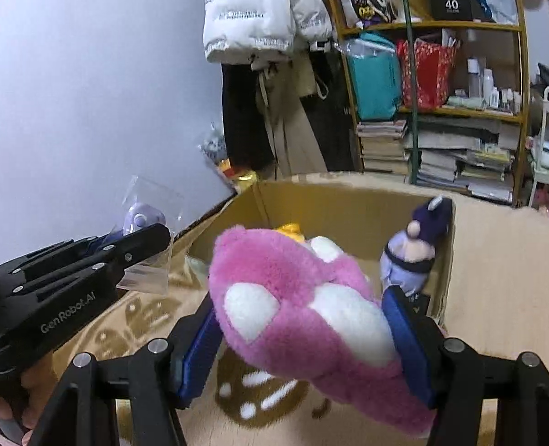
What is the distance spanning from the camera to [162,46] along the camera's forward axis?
0.966 metres

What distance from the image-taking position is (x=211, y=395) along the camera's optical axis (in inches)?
10.07

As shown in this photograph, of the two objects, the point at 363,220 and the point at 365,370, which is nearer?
the point at 365,370

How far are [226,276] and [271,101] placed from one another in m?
1.057

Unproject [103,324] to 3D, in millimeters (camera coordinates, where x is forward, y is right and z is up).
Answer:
(392, -297, -171)

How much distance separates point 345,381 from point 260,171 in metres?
1.144

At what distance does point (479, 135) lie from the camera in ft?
2.658

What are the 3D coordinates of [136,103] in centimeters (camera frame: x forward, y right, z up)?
(98.1, -57.9, 48.2)

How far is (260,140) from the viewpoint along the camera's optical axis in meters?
1.103

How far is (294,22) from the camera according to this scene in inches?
30.22

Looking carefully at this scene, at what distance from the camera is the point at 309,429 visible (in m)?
0.205

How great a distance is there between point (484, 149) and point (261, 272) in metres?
1.086

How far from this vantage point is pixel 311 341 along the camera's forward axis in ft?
0.268

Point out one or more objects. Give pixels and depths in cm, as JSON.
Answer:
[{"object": "pink plush toy", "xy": [303, 307], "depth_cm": 9.0}]

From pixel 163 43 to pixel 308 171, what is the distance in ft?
2.874

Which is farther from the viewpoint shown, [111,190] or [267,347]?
[111,190]

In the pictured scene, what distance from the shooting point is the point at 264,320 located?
82mm
